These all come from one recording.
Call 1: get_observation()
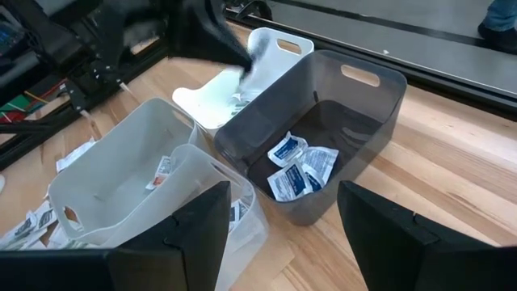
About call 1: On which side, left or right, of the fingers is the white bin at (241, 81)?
left
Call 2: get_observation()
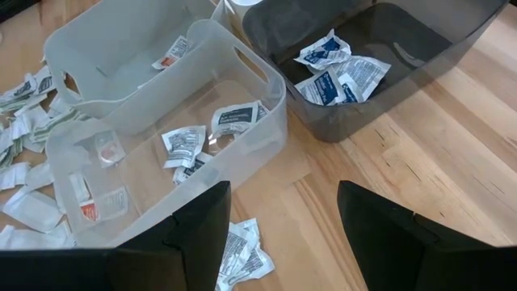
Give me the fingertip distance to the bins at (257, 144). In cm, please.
11.8 centimeters
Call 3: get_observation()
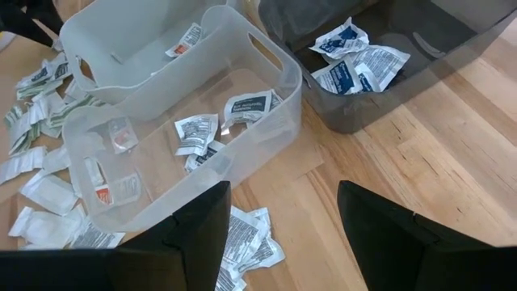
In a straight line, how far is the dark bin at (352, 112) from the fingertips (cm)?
13.1 centimeters
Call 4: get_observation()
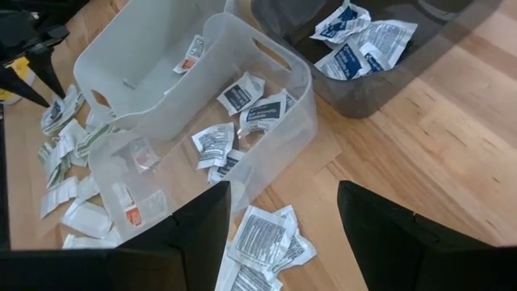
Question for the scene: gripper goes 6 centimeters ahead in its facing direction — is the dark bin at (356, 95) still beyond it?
yep
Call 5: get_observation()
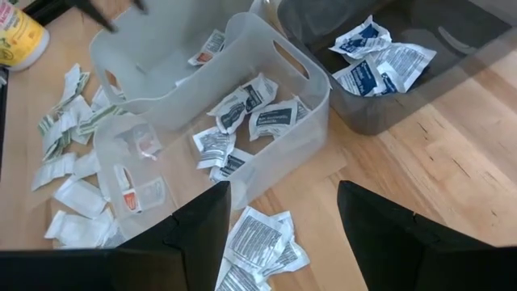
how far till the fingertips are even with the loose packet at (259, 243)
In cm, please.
9.3 centimeters
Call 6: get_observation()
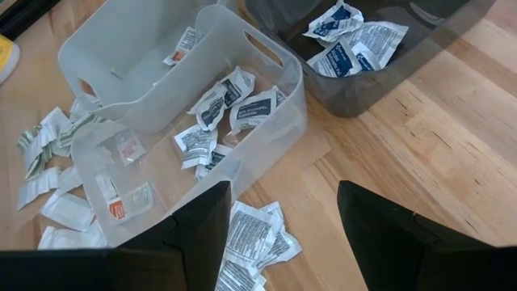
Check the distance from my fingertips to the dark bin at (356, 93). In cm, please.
12.9 centimeters
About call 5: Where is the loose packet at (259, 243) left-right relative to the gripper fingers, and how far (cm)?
left by 1.5 centimeters
